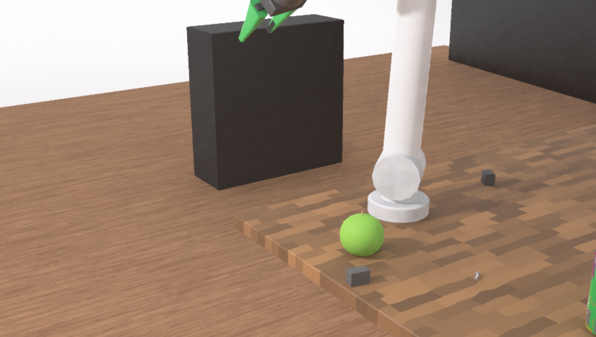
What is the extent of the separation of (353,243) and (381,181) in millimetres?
205

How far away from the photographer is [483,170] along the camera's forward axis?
68.10 inches

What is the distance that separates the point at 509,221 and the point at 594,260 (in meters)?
0.427

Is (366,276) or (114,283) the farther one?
(114,283)

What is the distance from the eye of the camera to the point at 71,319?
2586 millimetres

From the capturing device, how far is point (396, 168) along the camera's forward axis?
148.8 cm

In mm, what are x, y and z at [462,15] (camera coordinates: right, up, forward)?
(1426, 1328, 6525)

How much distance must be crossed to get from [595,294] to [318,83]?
2.879 metres

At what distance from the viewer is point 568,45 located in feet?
17.873

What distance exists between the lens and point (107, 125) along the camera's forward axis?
4.861 m

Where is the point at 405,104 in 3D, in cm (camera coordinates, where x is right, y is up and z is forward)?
(20.8, 12.3, 145.8)

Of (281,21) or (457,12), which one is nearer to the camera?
(281,21)

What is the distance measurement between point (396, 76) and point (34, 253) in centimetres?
212.1

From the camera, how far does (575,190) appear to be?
1.685 meters

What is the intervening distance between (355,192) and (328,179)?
219.4 centimetres

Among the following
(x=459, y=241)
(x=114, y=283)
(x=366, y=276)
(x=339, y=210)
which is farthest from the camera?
(x=114, y=283)

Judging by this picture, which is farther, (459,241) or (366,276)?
(459,241)

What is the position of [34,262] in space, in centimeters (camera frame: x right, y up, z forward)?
(-104.8, -37.5, 299.4)

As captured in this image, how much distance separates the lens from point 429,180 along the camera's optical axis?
1.751 m

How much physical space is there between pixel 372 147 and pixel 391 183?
9.483 ft

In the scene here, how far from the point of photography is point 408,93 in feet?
4.756

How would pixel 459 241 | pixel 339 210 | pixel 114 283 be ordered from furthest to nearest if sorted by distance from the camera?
pixel 114 283 → pixel 339 210 → pixel 459 241

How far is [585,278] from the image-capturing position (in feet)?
4.239
